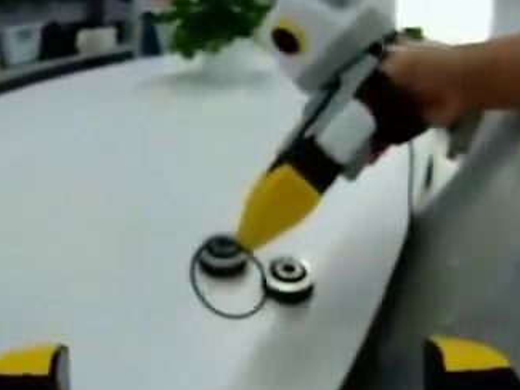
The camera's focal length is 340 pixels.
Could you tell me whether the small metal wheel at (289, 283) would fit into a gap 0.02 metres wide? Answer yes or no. no
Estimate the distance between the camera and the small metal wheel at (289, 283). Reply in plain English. Depth: 0.251 metres.
